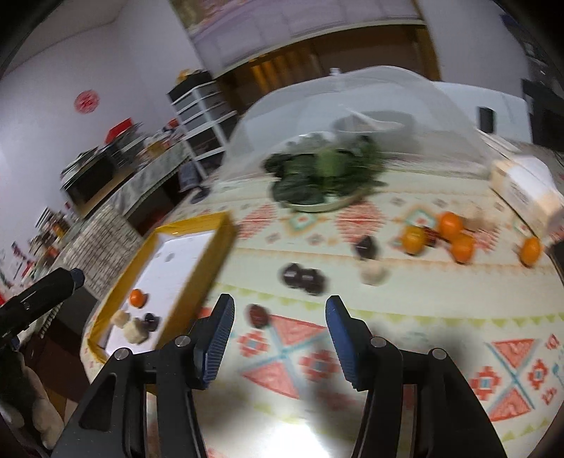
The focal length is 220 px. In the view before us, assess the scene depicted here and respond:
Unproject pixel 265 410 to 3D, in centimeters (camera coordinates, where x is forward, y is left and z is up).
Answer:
(15.9, 1.3, -15.7)

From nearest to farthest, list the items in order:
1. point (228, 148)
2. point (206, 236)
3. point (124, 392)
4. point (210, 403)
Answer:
point (124, 392) → point (210, 403) → point (206, 236) → point (228, 148)

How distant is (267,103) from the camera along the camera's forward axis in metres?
0.478

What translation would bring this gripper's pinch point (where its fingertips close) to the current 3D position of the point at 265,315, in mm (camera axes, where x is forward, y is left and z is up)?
(101, 16, -43)

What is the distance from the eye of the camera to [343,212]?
324 mm

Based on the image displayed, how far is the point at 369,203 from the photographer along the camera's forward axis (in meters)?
0.317

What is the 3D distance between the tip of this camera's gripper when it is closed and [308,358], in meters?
0.099

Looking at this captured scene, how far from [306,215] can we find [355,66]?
1.324m

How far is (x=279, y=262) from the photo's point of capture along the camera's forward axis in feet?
0.974

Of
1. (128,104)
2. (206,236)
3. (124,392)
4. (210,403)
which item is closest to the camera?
(124,392)

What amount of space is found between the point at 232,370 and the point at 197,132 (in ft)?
5.301

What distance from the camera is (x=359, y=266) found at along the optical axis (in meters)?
0.243

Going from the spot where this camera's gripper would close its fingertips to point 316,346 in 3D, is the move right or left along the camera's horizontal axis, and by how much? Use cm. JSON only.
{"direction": "right", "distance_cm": 3.5}

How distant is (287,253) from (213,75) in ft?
5.441

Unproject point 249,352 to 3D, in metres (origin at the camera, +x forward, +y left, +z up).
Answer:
(0.213, 0.032, -0.119)

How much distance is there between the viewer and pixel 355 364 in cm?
6.8

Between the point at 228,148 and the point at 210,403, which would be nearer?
the point at 210,403

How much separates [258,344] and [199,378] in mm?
163

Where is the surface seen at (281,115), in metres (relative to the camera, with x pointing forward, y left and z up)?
(0.483, -0.008, 0.326)

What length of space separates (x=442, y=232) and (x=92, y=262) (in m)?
1.224

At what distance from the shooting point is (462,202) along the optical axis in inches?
9.40

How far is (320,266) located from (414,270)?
0.116m

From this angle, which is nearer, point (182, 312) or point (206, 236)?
point (182, 312)

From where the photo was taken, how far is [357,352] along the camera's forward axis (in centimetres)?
7.1

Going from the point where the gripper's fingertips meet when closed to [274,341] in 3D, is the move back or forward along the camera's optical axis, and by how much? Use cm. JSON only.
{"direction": "forward", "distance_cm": 8.4}

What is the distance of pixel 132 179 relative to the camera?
3.840 feet

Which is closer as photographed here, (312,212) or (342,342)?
(342,342)
